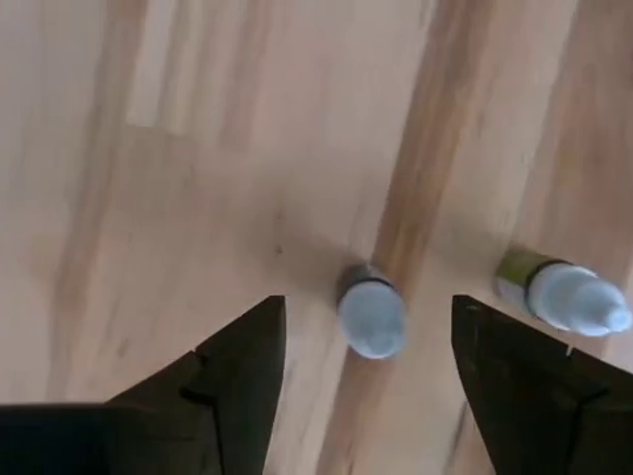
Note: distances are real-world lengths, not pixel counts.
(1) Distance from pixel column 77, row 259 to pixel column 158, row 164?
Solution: Roughly 42 mm.
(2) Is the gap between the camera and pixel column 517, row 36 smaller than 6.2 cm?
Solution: No
